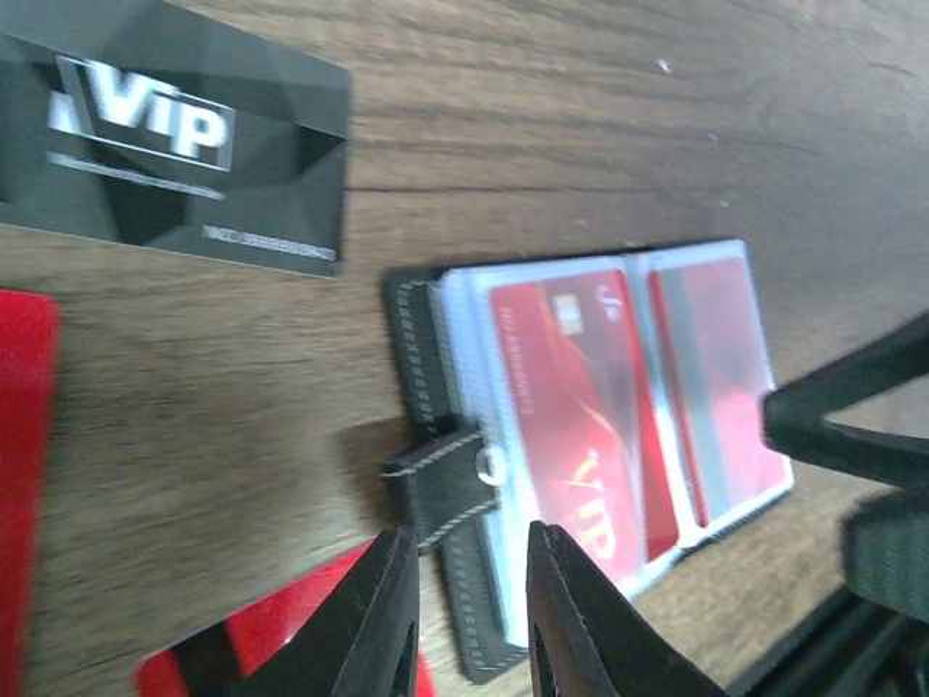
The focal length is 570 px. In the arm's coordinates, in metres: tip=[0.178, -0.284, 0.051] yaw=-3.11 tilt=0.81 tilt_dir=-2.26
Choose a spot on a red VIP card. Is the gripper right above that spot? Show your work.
Red VIP card: pixel (566, 330)
Spot straight below the gripper: (364, 527)
Error right in the picture ≈ 0.052 m
Error up in the picture ≈ 0.049 m
Picture right, in the arm's axes = (cos(yaw), sin(yaw)) = (cos(-3.11), sin(-3.11)) = (-1.000, -0.032)
Picture up, in the arm's axes = (-sin(yaw), cos(yaw)) = (0.032, -1.000)
Move = error right × picture right + error up × picture up = 0.052 × (-1.000, -0.032) + 0.049 × (0.032, -1.000) = (-0.050, -0.051) m
New position = tip + move = (0.178, -0.284) + (-0.050, -0.051) = (0.128, -0.335) m
Length of the move = √((-0.050)² + (-0.051)²) = 0.071 m
Lined up (within 0.02 m)? 0.071 ≥ 0.02, so no
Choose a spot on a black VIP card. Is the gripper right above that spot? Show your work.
Black VIP card: pixel (166, 129)
Spot straight below the gripper: (364, 527)
Error right in the picture ≈ -0.045 m
Error up in the picture ≈ 0.084 m
Picture right, in the arm's axes = (cos(yaw), sin(yaw)) = (cos(-3.11), sin(-3.11)) = (-1.000, -0.032)
Picture up, in the arm's axes = (-sin(yaw), cos(yaw)) = (0.032, -1.000)
Move = error right × picture right + error up × picture up = -0.045 × (-1.000, -0.032) + 0.084 × (0.032, -1.000) = (0.048, -0.083) m
New position = tip + move = (0.178, -0.284) + (0.048, -0.083) = (0.226, -0.367) m
Length of the move = √(0.048² + (-0.083)²) = 0.096 m
Lined up (within 0.02 m)? 0.096 ≥ 0.02, so no
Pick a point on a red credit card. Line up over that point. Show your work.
Red credit card: pixel (26, 315)
Spot straight below the gripper: (364, 527)
Error right in the picture ≈ -0.065 m
Error up in the picture ≈ 0.043 m
Picture right, in the arm's axes = (cos(yaw), sin(yaw)) = (cos(-3.11), sin(-3.11)) = (-1.000, -0.032)
Picture up, in the arm's axes = (-sin(yaw), cos(yaw)) = (0.032, -1.000)
Move = error right × picture right + error up × picture up = -0.065 × (-1.000, -0.032) + 0.043 × (0.032, -1.000) = (0.066, -0.041) m
New position = tip + move = (0.178, -0.284) + (0.066, -0.041) = (0.244, -0.325) m
Length of the move = √(0.066² + (-0.041)²) = 0.078 m
Lined up before the move (within 0.02 m)? 0.078 ≥ 0.02, so no
